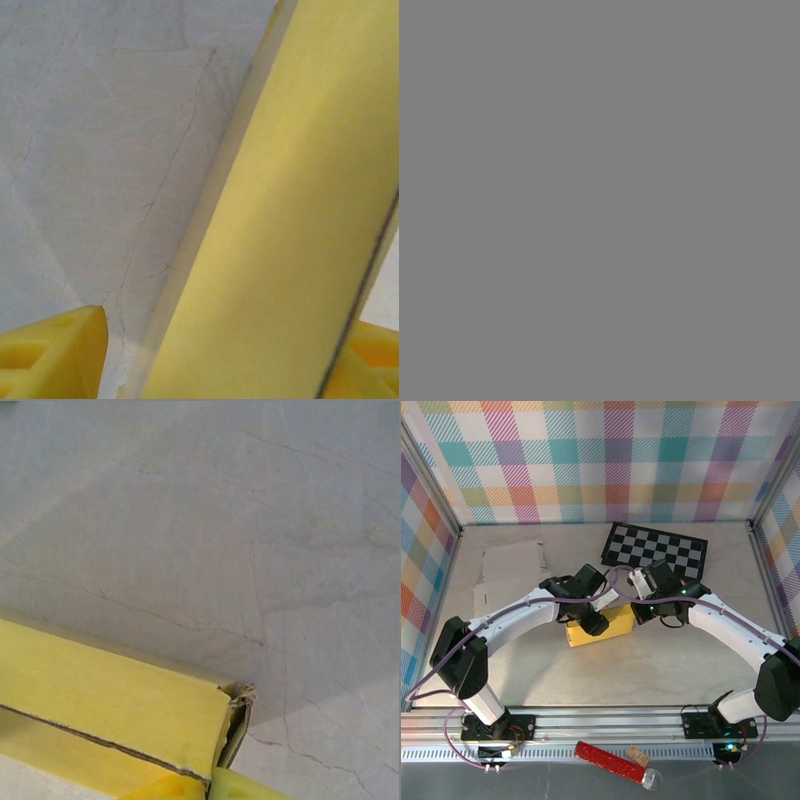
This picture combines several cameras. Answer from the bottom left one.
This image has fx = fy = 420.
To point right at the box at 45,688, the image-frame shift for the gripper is up.
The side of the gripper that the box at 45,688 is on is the left.
